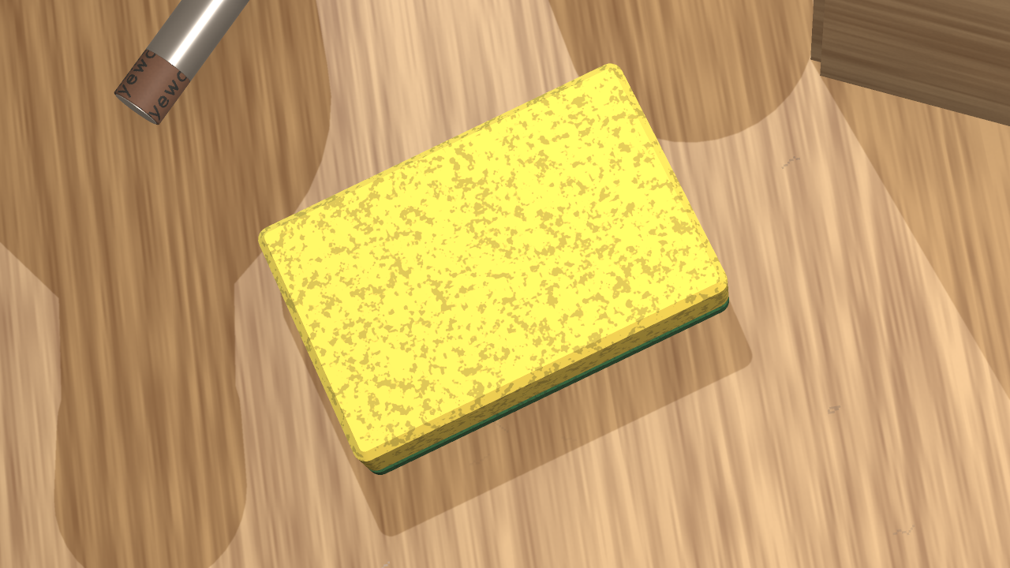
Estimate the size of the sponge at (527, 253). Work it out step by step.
Physical size ≈ 9.9 cm
Endpoints: (310, 358), (678, 181)
Apparent size = √((678 − 310)² + (358 − 181)²) = 408 px
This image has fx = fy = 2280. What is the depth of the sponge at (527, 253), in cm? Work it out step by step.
Depth = focal length × physical size ÷ apparent size = 2280 × 9.9 ÷ 408 = 55.3 cm
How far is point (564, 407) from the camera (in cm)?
57.1
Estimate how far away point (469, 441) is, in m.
0.572
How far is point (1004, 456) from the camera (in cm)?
55.6
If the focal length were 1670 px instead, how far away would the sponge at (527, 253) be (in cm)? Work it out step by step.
Depth = focal length × physical size ÷ apparent size = 1670 × 9.9 ÷ 408 = 40.5 cm
